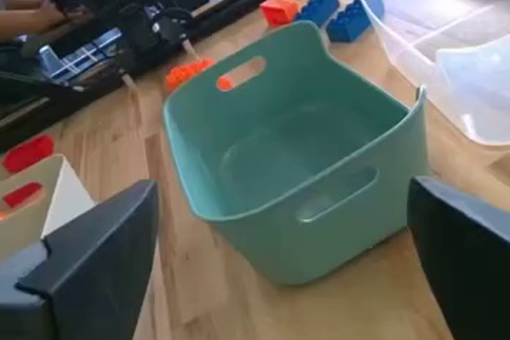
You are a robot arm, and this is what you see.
sideways move to the teal bin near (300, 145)	0.037 meters to the right
left or right from the gripper to the blue block near (351, 22)	right
end effector approach offset of the teal bin	0.265 meters
fingertip plane to the blue block near (351, 22)	0.413 meters
